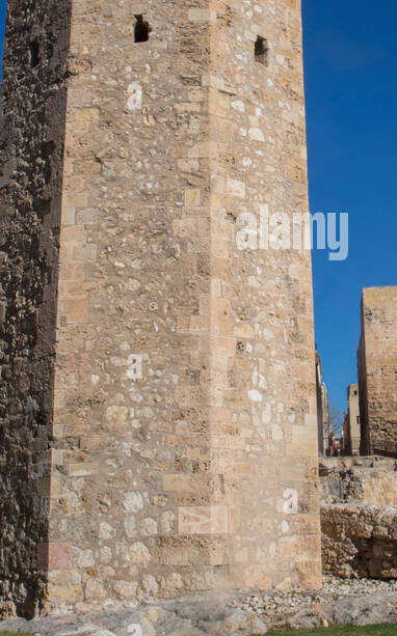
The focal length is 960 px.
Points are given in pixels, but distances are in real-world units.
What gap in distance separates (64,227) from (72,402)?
209cm

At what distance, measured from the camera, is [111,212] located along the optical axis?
38.0 feet

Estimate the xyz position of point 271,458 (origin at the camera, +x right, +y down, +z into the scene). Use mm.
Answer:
(895, 1696, 11613)

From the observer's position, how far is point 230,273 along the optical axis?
1154cm

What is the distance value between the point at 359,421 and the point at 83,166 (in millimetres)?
50652

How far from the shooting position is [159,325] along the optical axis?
1123 cm

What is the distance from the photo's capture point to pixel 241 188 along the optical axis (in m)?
11.8

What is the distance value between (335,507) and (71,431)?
3.75 metres

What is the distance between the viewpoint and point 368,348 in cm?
4804

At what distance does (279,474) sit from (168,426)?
1624 millimetres

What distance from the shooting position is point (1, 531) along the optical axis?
38.7ft

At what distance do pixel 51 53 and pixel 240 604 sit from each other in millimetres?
7161

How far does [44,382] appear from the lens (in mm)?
11432

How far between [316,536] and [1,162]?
640 cm

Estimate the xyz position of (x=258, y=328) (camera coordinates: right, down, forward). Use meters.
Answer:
(0.74, 0.13, 11.76)

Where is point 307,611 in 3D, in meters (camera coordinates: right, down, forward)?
(1.15, 3.08, 10.09)

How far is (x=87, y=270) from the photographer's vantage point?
37.6ft

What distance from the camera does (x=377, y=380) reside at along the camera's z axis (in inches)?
1895
